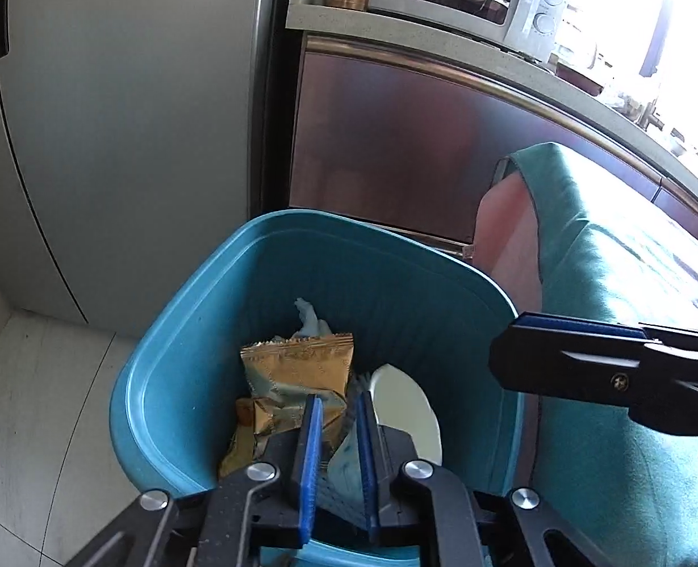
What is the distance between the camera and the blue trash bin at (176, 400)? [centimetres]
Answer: About 17.2 centimetres from the camera.
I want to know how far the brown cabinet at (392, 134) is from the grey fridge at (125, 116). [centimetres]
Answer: 40.4 centimetres
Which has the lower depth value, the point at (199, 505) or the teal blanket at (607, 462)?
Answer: The point at (199, 505), it seems.
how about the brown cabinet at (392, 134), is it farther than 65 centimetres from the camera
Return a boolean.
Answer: False
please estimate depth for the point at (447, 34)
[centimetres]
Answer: Looks like 38.6 centimetres.
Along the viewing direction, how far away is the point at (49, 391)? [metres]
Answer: About 0.651 metres.
